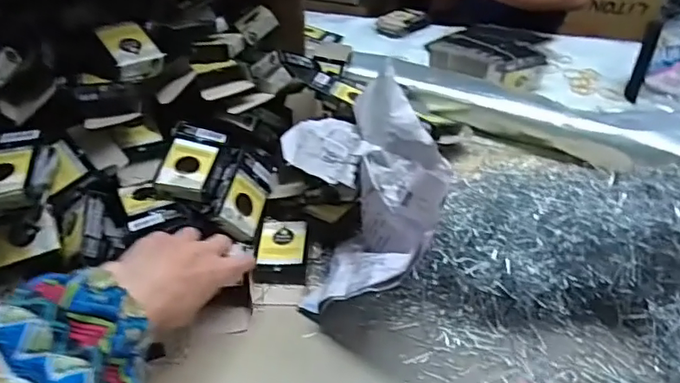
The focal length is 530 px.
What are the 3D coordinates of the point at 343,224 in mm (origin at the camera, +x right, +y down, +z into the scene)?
(4, 36, 569)

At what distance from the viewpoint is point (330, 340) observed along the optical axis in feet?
1.537

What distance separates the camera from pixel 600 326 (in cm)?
47.3

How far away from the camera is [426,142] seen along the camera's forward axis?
0.454m

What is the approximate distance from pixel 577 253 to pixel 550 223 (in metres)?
0.034

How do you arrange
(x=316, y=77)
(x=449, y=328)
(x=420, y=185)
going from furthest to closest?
(x=316, y=77)
(x=449, y=328)
(x=420, y=185)

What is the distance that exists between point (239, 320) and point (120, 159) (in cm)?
21.6

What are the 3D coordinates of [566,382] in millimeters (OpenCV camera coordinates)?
(185, 156, 428)

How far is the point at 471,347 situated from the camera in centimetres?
45.7

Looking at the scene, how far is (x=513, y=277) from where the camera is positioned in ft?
1.491

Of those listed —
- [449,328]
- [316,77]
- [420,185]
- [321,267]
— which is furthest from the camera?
[316,77]

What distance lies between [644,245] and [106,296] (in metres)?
0.414

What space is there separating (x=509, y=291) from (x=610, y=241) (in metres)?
0.095

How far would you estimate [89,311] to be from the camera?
0.291 metres

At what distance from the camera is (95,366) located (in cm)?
27.1

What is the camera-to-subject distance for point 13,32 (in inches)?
22.23

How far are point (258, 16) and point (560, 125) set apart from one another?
1.357 ft

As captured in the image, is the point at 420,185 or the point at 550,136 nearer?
the point at 420,185

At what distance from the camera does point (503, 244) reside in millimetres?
459

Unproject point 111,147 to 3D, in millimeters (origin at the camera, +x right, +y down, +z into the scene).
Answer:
(-240, -46, 551)

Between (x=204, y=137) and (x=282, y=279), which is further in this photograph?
(x=204, y=137)

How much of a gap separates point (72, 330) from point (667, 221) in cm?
43.8

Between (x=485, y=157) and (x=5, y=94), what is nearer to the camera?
(x=5, y=94)
